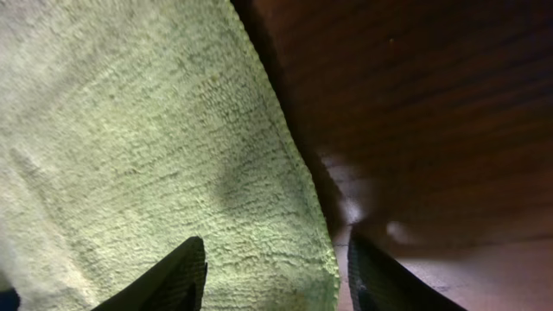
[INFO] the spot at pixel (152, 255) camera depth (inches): 5
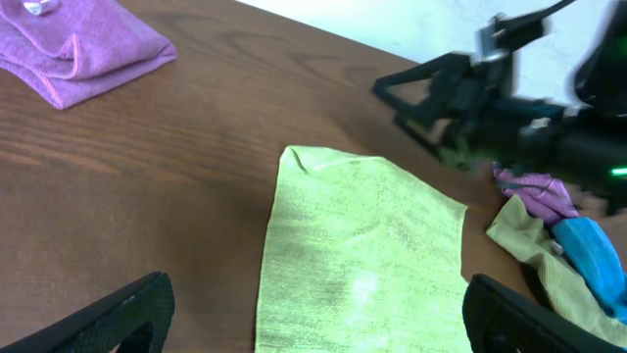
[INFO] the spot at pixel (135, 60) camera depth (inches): 14
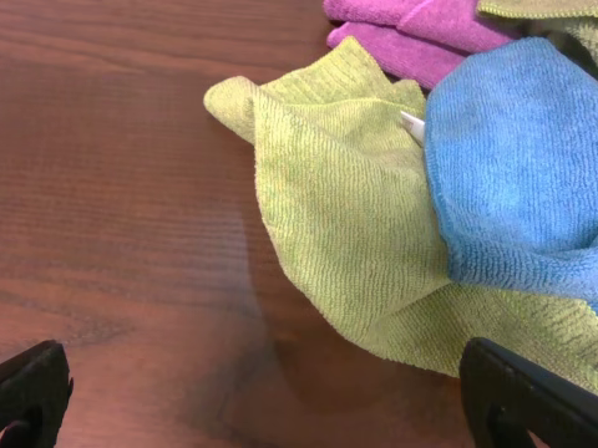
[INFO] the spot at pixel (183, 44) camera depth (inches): 12
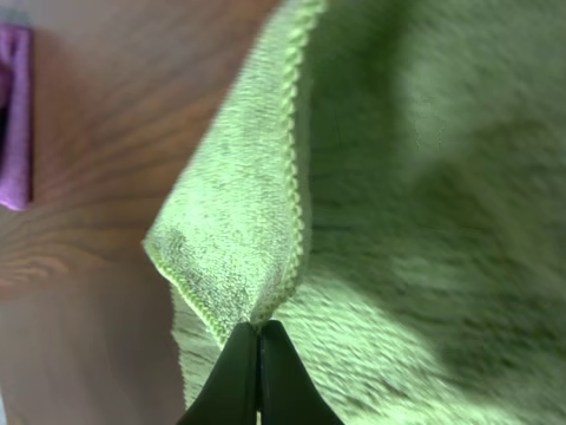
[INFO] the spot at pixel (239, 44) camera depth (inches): 5
